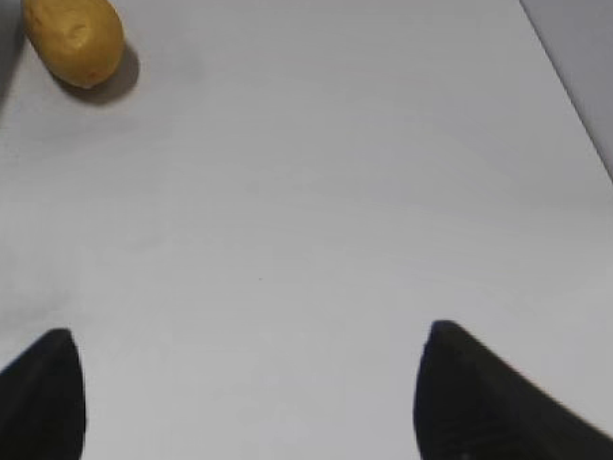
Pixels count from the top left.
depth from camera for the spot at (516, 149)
49 cm
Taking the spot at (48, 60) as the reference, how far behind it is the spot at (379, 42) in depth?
8 cm
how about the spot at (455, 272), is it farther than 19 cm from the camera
yes
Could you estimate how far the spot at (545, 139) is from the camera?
50 cm
